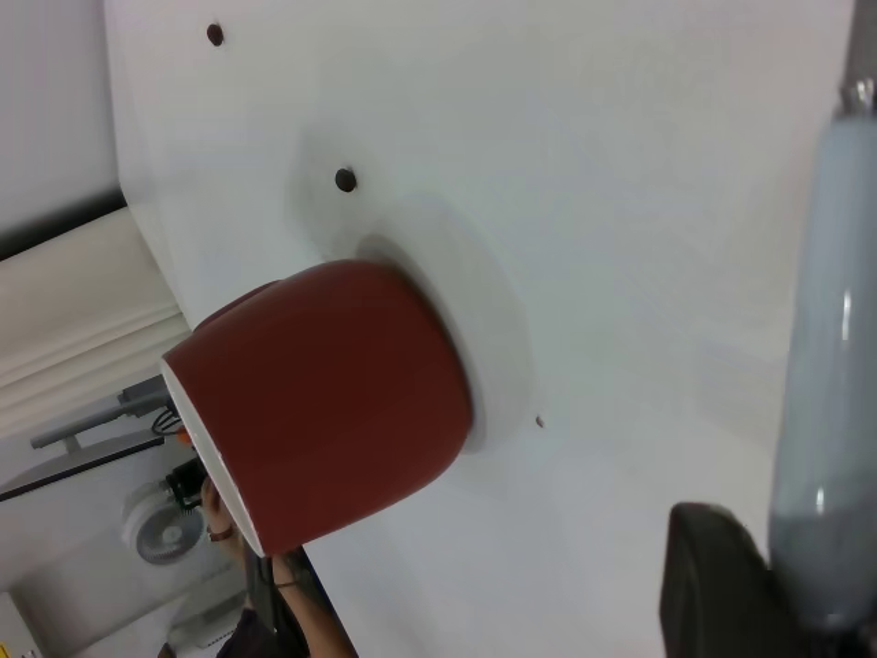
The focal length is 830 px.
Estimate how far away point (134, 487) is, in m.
2.99
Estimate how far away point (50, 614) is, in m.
3.02
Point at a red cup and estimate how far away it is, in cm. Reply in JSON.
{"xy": [321, 391], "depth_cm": 27.0}
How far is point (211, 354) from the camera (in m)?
0.27
